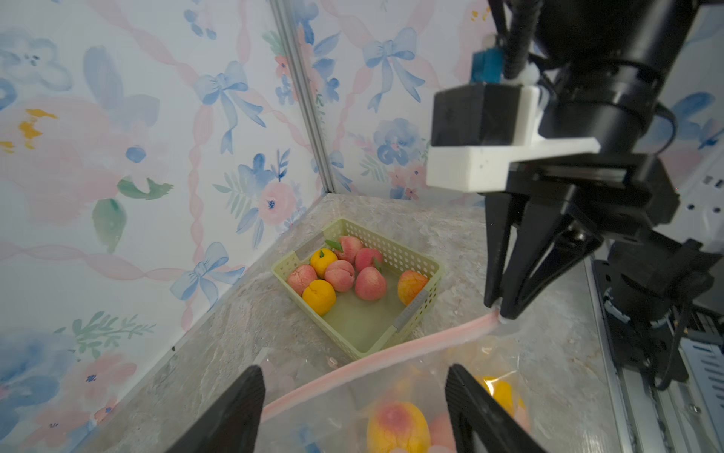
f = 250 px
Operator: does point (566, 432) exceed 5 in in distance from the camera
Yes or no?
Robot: Yes.
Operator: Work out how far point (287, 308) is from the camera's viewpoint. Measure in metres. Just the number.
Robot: 0.546
